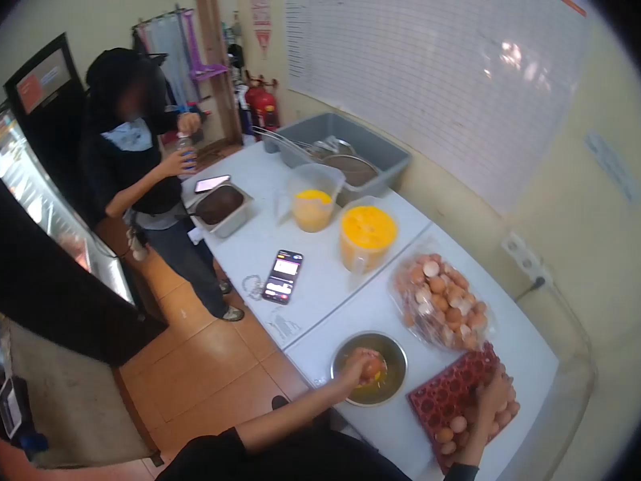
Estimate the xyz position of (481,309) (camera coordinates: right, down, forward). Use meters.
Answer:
(0.459, 0.187, 0.568)

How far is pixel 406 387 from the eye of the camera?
52.4 centimetres

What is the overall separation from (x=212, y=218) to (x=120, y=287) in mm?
1010

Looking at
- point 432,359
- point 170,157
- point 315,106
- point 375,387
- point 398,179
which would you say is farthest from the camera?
point 315,106

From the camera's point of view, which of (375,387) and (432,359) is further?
(432,359)

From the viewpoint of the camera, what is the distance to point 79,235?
0.89 metres

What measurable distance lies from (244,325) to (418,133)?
4.593ft

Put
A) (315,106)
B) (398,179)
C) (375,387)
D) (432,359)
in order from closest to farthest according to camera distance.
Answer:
1. (375,387)
2. (432,359)
3. (398,179)
4. (315,106)

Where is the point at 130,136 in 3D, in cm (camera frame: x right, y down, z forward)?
(-62.5, -36.0, 58.4)

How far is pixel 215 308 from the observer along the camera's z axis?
1325 millimetres

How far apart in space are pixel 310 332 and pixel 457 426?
0.47 m

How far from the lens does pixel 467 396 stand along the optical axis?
44.4 centimetres

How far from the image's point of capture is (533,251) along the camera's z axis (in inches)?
23.16

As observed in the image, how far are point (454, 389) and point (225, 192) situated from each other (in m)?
0.92

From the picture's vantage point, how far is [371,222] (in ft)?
2.07

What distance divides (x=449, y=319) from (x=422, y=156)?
0.57 meters

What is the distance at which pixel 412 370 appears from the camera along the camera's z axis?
551mm

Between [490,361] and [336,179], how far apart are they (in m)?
0.69

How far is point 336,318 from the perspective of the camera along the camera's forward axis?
2.078 feet

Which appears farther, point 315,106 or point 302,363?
point 315,106

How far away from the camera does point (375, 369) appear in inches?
17.93

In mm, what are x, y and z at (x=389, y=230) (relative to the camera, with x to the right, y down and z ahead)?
(178, -26, 623)
